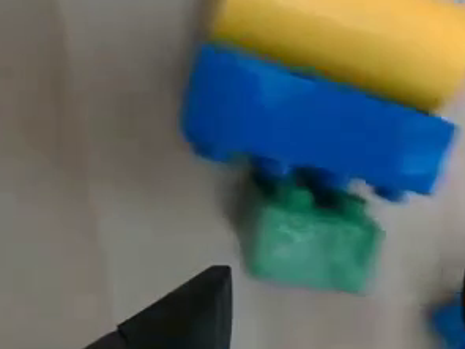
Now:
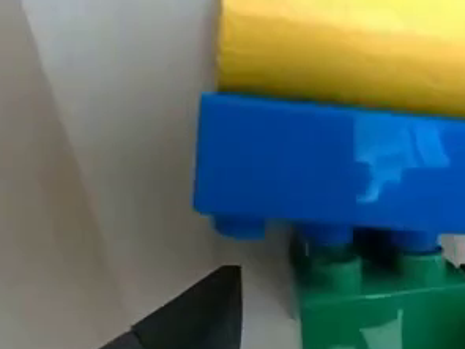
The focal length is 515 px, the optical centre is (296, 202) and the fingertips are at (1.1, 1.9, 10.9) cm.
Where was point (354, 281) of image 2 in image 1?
[302, 204]
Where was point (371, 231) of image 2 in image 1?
[304, 168]
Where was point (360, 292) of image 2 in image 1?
[305, 213]
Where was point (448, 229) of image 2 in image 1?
[359, 176]
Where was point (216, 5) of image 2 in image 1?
out of view
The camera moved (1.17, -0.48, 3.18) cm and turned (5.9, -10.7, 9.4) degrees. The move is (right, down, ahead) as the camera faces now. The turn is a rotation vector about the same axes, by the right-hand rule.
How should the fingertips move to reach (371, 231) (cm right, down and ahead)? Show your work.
Match in image 1: (304, 168)
Lens distortion: small
Without the rotation = (304, 168) rotated by (-5.9, 10.7, -9.4) degrees = (400, 212)
Shift in x = 400 - 371 = 29 px
Pixels from centre = 400 - 296 = 104 px
Depth = (focal length * move right - pixels from centre * move ahead) / shift = (515 * 1.17 - 104 * 3.18) / 29 = (602.55 - 330.72) / 29 = 271.83 / 29 = 9.4 cm
Right of the camera = (x - centre x) * depth / focal length = (371 - 296) * 9.4 / 515 = 1.4 cm
Down from the camera = (y - centre y) * depth / focal length = (231 - 202) * 9.4 / 515 = 0.5 cm
Offset = (right, down, depth) - fingertips = (1.4, 0.5, 9.4) - (1.1, 1.9, 10.9) = (0.3, -1.4, -1.5) cm
Between the fingers? maybe
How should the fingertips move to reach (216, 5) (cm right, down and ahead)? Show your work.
Match in image 1: out of view, so can't triangulate
Depth ~ 10.8 cm
Right of the camera = (x - centre x) * depth / focal length = (216 - 296) * 10.8 / 515 = -1.7 cm
Down from the camera = (y - centre y) * depth / focal length = (5 - 202) * 10.8 / 515 = -4.1 cm
Offset = (right, down, depth) - fingertips = (-1.7, -4.1, 10.8) - (1.1, 1.9, 10.9) = (-2.8, -6.0, -0.1) cm
Between the fingers? no
